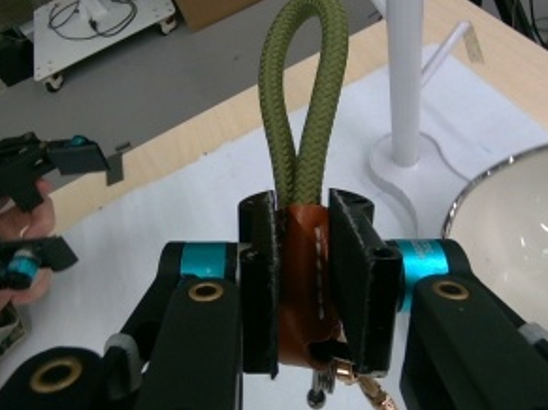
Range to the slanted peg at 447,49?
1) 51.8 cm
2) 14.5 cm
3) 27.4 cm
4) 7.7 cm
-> 3
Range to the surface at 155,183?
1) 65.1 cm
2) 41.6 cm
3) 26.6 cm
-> 2
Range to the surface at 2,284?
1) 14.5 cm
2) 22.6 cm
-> 2
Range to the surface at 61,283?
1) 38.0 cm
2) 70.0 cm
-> 1
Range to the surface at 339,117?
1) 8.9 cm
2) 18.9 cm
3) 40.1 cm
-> 3
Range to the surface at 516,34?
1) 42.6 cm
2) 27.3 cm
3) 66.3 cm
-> 1
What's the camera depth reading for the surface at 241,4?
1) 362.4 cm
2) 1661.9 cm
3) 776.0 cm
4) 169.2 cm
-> 4
